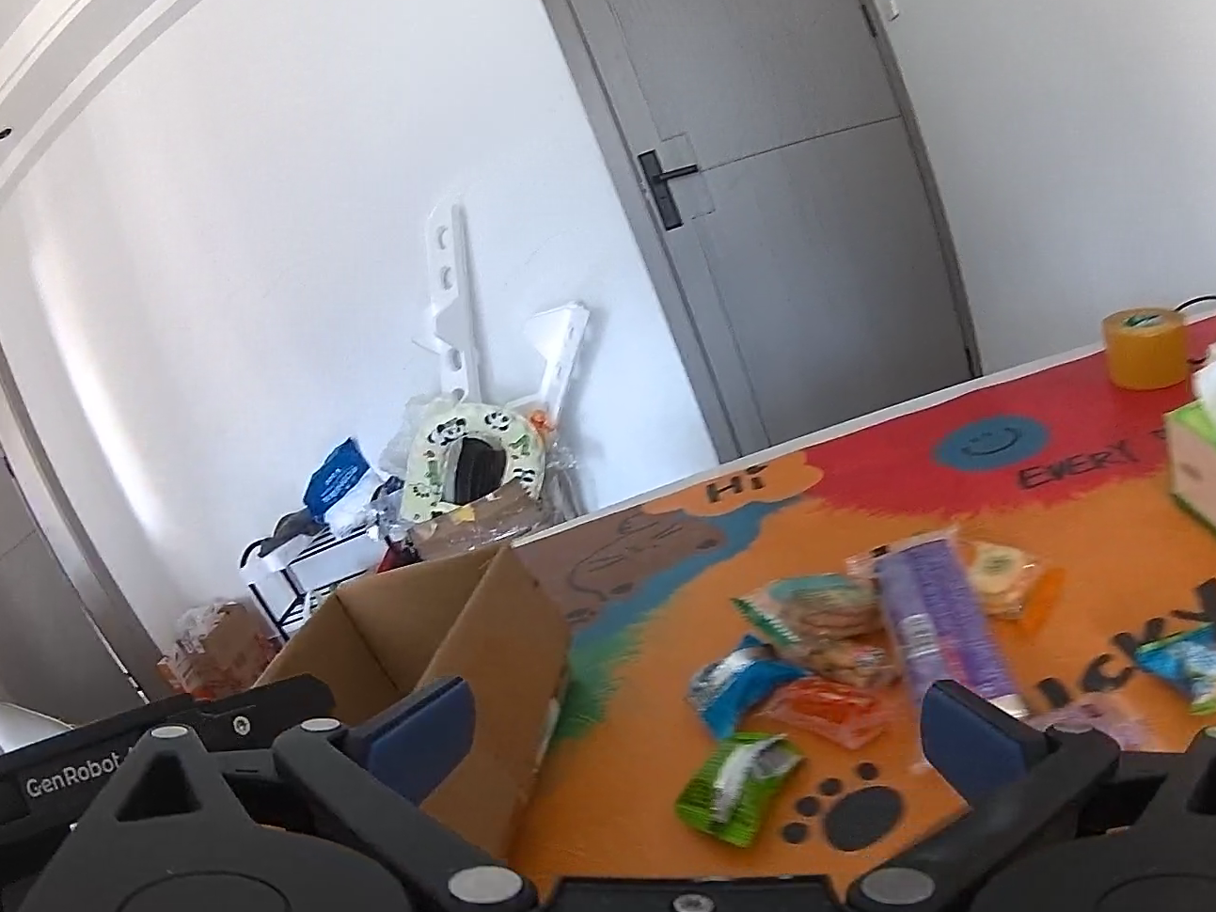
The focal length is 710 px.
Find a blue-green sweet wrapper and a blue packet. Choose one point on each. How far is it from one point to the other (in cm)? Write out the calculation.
Blue-green sweet wrapper: pixel (1206, 668), depth ≈ 22.8 cm
Blue packet: pixel (735, 682), depth ≈ 33.5 cm
Difference across the image ≈ 19.0 cm
Depth difference = 33.5 − 22.8 = 10.7 cm
Total distance = √(difference across the image² + depth difference²) = √(19.0² + 10.7²) = 21.8 cm
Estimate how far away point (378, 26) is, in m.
1.49
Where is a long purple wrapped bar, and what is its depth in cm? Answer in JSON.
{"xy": [942, 625], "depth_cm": 30.1}
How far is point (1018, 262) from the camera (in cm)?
144.8
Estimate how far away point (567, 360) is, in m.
1.83
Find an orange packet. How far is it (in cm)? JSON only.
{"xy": [829, 710], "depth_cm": 30.1}
